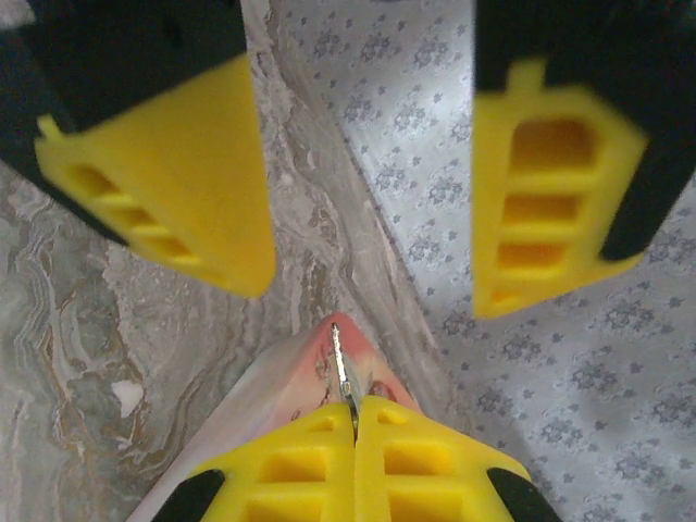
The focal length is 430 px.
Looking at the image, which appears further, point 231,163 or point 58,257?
point 58,257

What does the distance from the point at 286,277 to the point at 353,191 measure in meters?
0.22

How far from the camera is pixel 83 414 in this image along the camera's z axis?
0.24 m

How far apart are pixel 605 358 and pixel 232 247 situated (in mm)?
539

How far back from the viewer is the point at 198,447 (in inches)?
10.08

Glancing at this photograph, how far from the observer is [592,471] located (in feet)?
1.74

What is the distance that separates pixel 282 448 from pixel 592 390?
56.0 cm

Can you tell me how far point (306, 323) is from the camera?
407 mm

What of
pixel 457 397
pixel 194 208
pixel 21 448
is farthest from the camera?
pixel 457 397

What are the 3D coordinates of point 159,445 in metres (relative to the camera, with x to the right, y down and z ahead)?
(-0.118, 0.114, 0.260)

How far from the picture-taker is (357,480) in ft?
0.20

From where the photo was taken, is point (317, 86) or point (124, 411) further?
point (317, 86)

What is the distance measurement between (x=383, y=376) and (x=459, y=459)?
0.851ft

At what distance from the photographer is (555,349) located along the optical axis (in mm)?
535

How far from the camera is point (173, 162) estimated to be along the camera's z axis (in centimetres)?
8.6

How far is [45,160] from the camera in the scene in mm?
75

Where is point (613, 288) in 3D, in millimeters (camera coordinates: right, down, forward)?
(310, 32, 494)
